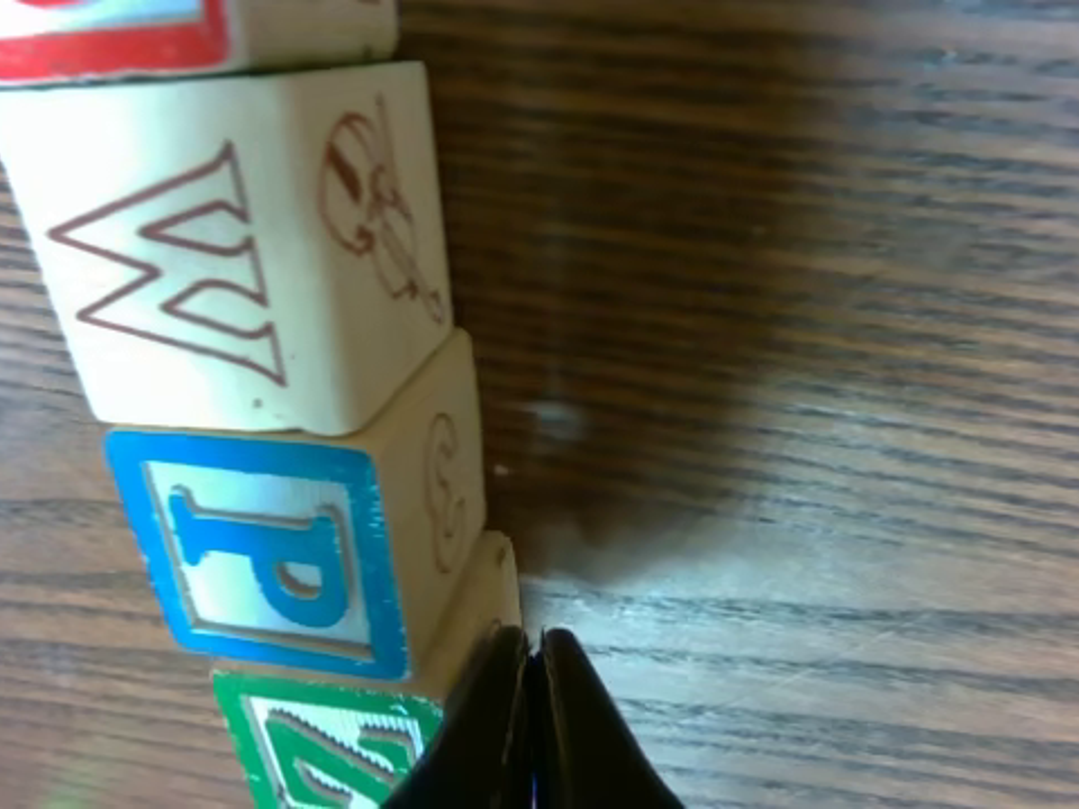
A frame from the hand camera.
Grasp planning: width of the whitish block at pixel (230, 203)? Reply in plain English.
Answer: Width-wise, the whitish block at pixel (230, 203) comes in at 0.038 m.
